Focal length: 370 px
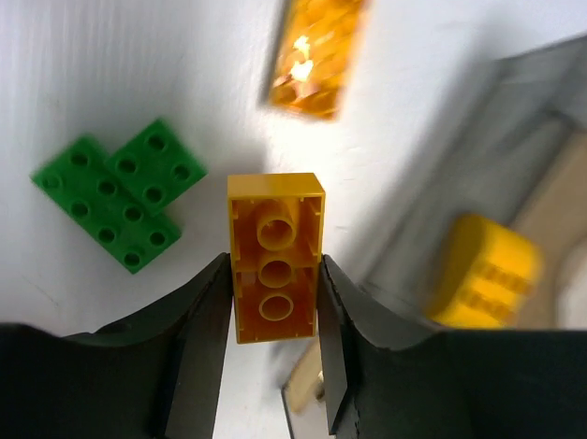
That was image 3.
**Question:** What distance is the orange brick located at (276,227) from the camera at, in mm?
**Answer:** Approx. 128 millimeters

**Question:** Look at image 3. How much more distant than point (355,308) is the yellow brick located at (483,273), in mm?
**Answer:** Approx. 91 millimeters

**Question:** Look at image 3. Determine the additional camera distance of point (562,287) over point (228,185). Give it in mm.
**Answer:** Approx. 62 millimeters

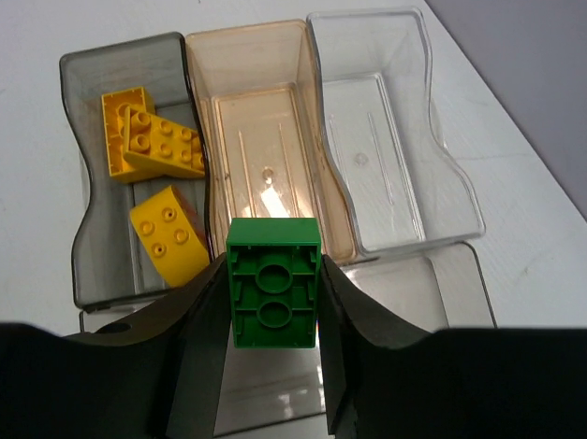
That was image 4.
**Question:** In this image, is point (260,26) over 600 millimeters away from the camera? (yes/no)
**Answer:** No

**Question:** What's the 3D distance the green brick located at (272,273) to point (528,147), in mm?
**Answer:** Approx. 269 millimeters

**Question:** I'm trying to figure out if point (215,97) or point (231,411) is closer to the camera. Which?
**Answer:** Point (231,411)

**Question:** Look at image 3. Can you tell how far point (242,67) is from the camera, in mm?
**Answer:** Approx. 173 millimeters

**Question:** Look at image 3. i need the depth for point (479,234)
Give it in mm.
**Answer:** Approx. 187 millimeters

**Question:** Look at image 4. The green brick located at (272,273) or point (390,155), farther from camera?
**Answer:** Point (390,155)

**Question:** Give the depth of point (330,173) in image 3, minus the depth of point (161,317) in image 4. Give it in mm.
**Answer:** 113 millimeters

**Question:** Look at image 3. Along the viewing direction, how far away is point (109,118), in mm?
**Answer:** Approx. 167 millimeters

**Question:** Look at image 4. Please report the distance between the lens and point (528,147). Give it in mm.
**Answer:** Approx. 298 millimeters

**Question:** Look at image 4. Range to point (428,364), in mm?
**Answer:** Approx. 38 millimeters

